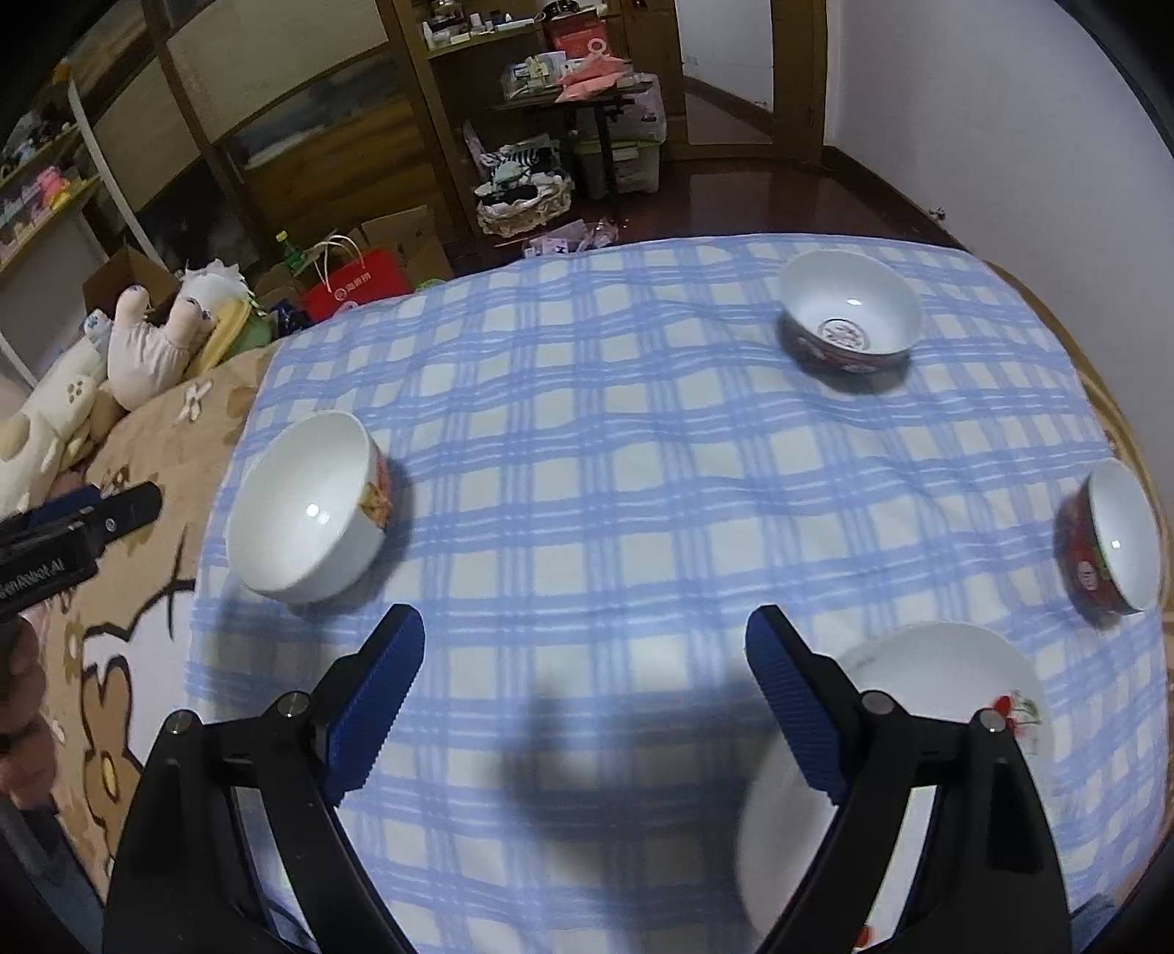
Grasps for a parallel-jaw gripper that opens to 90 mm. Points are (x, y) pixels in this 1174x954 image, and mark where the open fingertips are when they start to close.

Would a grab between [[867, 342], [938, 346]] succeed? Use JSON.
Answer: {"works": true}

